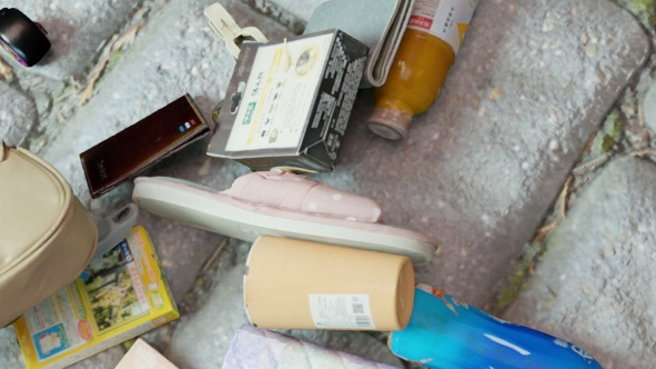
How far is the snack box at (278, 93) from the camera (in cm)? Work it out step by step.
Endpoints: (313, 33), (267, 169)
True size ≈ 12.2 cm
Size in the image = √((313 - 267)² + (169 - 33)²) = 144 px
Focal length ≈ 1020 px
Depth = focal length · true size / size in the image = 1020 · 12.2 / 144 = 86.4 cm
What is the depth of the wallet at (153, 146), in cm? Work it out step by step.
Endpoints: (85, 178), (202, 112)
True size ≈ 12.3 cm
Size in the image = √((202 - 85)² + (178 - 112)²) = 134 px
Depth = focal length · true size / size in the image = 1020 · 12.3 / 134 = 93.6 cm
